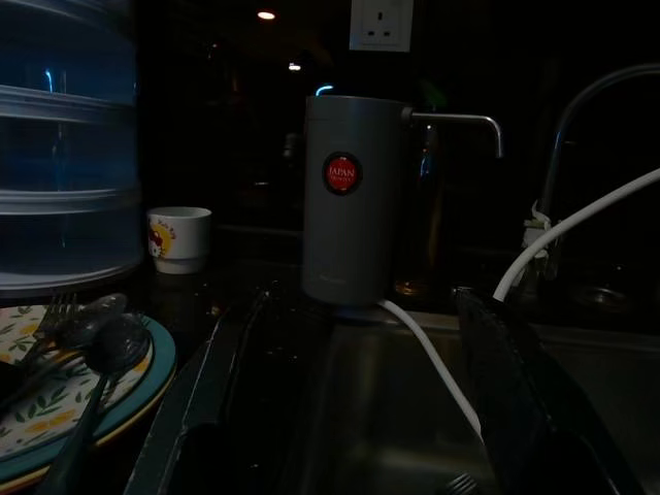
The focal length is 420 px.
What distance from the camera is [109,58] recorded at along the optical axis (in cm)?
48.4

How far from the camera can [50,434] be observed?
22.0 cm

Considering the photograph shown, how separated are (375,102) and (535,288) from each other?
30.7 cm

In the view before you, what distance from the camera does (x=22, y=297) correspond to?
1.426 ft

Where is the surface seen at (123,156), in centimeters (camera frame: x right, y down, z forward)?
(-26.6, -9.5, 52.5)

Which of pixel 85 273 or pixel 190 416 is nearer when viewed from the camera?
pixel 190 416

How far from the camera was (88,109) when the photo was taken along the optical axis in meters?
0.451

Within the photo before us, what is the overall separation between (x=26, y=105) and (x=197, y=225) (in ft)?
0.705

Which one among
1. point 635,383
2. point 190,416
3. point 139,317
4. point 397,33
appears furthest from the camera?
point 397,33

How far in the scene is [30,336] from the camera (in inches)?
12.64

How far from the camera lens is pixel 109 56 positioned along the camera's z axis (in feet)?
1.586

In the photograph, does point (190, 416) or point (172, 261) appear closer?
point (190, 416)

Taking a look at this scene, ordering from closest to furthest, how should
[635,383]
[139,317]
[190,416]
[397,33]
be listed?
1. [190,416]
2. [139,317]
3. [635,383]
4. [397,33]

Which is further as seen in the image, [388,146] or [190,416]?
[388,146]

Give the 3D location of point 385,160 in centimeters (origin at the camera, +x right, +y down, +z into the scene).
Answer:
(5.9, -7.9, 46.1)

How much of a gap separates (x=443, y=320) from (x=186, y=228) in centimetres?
34.2

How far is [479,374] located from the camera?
0.089 m

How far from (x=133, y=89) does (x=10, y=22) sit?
0.135 m

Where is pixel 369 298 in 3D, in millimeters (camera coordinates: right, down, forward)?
(45, 80, 498)

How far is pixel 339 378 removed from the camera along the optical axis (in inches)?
17.35

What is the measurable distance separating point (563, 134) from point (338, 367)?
14.79 inches

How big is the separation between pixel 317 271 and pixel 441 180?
0.192 meters

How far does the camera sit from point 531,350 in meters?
0.079
